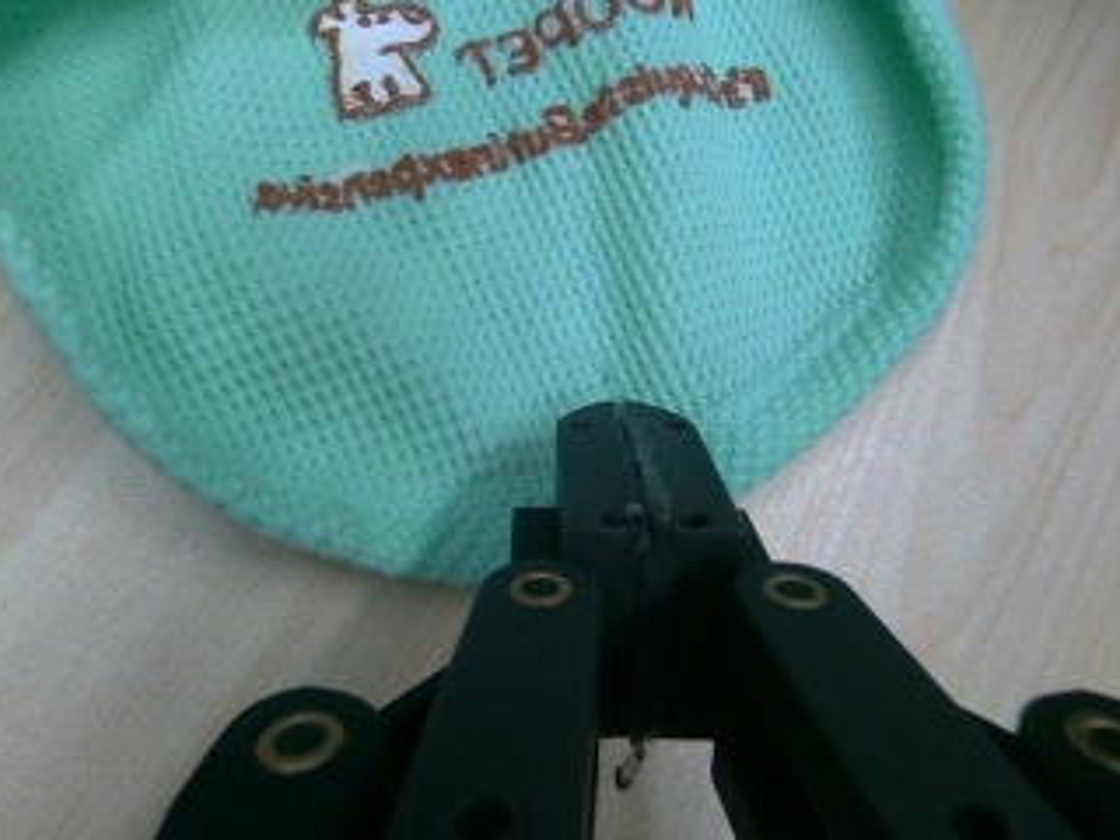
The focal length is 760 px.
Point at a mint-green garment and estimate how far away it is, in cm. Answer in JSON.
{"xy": [379, 229], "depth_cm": 10.0}
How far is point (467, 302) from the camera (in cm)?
10.0
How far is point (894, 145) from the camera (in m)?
0.137
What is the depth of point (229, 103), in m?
0.101
